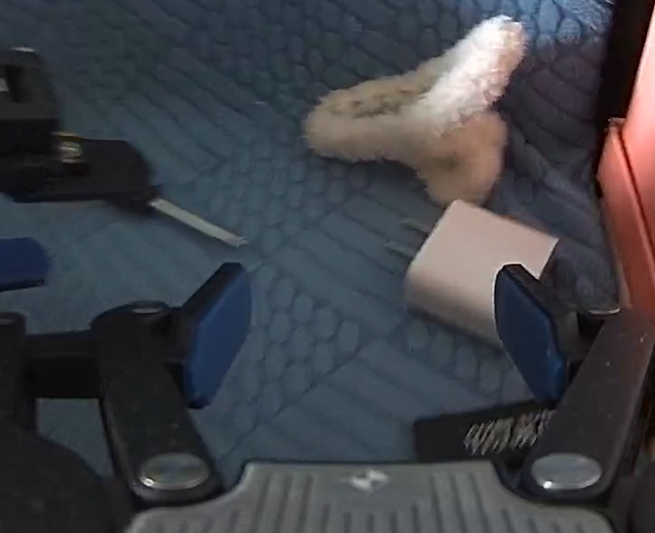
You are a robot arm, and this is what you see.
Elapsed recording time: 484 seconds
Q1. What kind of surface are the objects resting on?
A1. The objects are resting on a blue fabric with a quilted, textured pattern.

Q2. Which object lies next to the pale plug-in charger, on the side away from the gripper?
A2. A fuzzy, cream-coloured object lies next to the charger.

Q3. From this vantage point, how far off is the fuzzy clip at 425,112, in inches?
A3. 9.3 inches

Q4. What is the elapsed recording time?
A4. The elapsed recording time is 484 seconds.

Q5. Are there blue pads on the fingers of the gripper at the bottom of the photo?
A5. Yes, there are.

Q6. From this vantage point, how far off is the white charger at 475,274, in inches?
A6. 9.1 inches

